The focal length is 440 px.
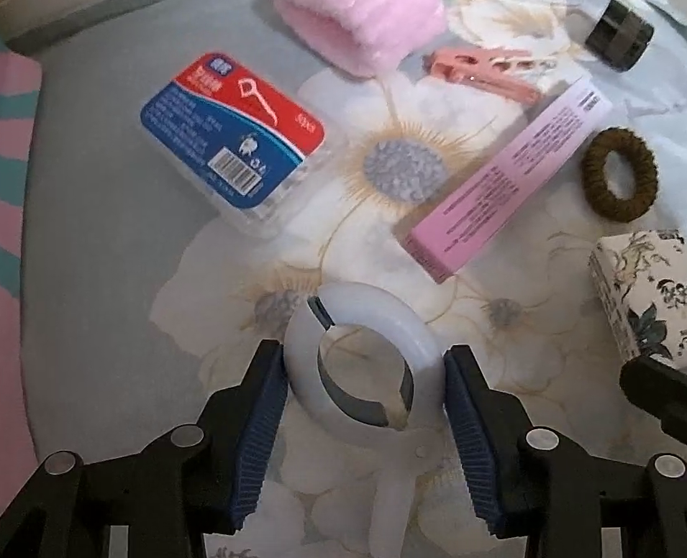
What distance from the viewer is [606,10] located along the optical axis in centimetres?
18.3

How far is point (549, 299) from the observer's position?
0.169 m

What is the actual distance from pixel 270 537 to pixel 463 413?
0.303 ft

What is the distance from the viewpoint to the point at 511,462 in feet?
0.251

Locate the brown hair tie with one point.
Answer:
(619, 175)

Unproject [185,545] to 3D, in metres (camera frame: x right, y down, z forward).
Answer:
(-0.025, 0.042, 0.058)

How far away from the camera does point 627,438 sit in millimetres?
152

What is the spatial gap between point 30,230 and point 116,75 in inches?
3.40

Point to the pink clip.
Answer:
[480,72]

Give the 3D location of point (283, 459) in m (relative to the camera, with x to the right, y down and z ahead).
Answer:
(-0.022, 0.065, 0.149)

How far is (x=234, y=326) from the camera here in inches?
6.39

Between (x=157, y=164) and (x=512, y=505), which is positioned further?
(x=157, y=164)

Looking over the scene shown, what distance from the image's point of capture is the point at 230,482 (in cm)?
7.5

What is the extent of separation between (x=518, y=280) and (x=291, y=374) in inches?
4.00

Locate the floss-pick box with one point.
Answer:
[233,140]

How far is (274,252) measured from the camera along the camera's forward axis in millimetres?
172

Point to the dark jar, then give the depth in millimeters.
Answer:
[619, 33], 184 millimeters

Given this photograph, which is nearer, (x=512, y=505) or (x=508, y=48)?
(x=512, y=505)

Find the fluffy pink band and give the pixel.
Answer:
(358, 4)

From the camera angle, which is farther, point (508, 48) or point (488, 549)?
point (508, 48)

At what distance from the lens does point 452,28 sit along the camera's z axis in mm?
205

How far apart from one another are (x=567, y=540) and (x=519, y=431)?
0.031 meters

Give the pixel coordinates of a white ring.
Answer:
[366, 308]
